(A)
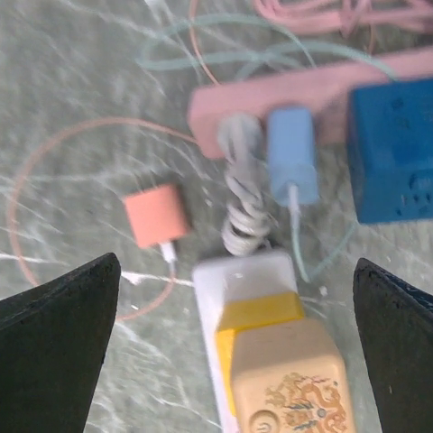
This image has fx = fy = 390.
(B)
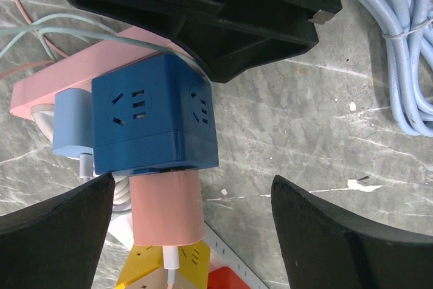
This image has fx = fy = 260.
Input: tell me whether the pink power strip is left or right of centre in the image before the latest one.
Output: right
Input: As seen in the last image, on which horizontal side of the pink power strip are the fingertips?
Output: right
